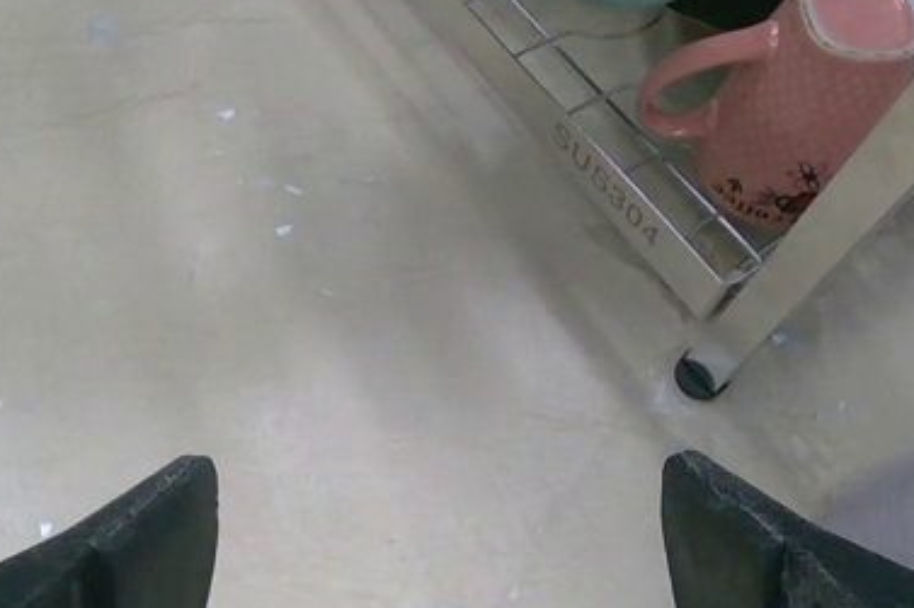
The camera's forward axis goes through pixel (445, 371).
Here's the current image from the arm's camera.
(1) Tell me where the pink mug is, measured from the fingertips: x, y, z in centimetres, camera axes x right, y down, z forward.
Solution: (13.0, -12.0, 17.2)
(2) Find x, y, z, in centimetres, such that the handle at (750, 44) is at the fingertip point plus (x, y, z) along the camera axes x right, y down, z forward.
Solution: (11.0, -13.3, 18.9)
